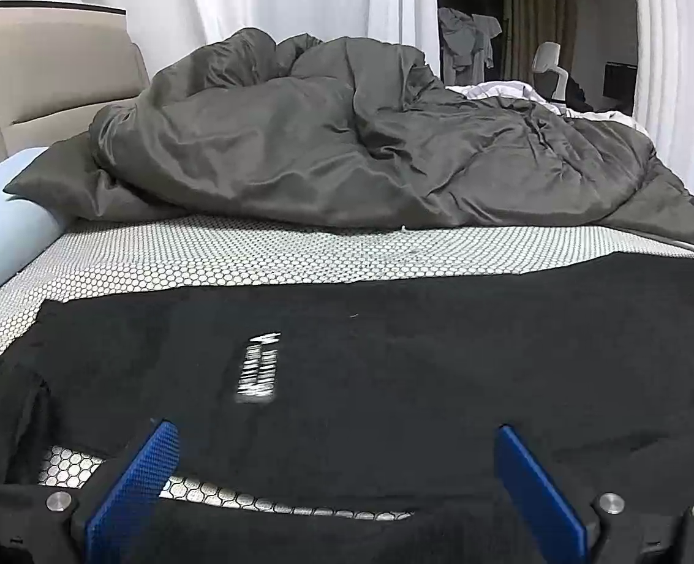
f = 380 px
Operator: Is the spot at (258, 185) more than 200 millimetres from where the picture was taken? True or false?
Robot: True
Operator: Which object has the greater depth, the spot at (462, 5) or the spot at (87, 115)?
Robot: The spot at (462, 5)
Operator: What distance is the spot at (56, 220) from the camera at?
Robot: 528 millimetres
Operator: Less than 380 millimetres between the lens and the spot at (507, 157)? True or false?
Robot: False
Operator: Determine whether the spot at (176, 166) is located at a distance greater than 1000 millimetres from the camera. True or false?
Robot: False
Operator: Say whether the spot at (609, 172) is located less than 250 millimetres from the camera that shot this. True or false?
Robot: False
